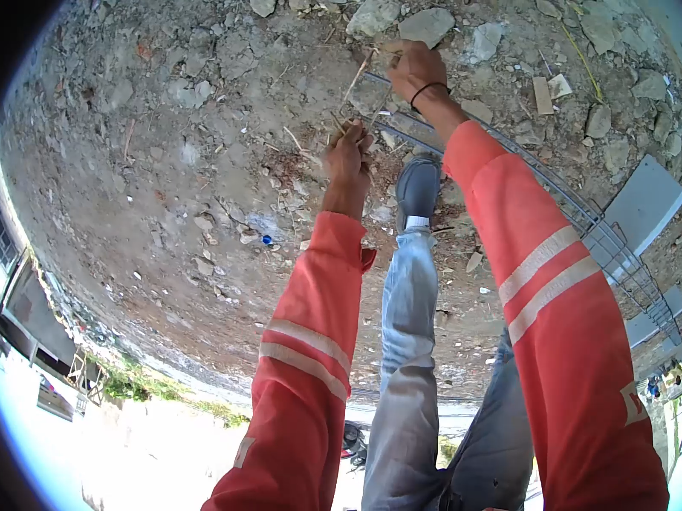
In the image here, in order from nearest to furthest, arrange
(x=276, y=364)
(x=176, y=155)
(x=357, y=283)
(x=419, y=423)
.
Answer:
(x=276, y=364) < (x=357, y=283) < (x=419, y=423) < (x=176, y=155)

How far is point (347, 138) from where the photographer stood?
0.370m

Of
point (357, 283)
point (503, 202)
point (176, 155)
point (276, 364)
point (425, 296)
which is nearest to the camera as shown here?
point (503, 202)

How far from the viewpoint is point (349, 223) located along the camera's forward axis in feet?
1.095

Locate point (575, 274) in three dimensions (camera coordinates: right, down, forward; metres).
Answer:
(0.184, 0.015, 0.145)

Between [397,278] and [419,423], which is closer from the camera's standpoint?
[419,423]

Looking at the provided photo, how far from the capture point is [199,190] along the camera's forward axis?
835mm

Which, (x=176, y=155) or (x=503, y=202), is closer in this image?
(x=503, y=202)

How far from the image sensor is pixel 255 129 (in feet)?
2.139

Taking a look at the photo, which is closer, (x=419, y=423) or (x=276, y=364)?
(x=276, y=364)

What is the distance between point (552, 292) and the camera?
0.514 ft

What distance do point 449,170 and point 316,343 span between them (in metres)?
0.242

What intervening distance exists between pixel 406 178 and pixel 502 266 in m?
0.474

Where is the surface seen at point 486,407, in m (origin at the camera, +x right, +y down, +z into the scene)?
(0.317, 0.346, 0.447)

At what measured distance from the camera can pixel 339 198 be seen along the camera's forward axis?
341 millimetres

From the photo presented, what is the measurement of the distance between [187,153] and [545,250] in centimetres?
92.6

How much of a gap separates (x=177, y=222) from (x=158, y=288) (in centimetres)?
90.4

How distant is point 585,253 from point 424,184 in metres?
0.500

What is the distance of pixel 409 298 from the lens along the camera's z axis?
584mm

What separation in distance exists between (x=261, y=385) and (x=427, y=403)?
1.100 feet

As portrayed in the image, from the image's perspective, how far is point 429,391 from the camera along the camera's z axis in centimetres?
44.8

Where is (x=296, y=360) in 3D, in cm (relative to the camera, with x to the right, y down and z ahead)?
(-4.8, 10.7, 25.1)

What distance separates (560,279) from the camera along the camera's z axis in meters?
0.153
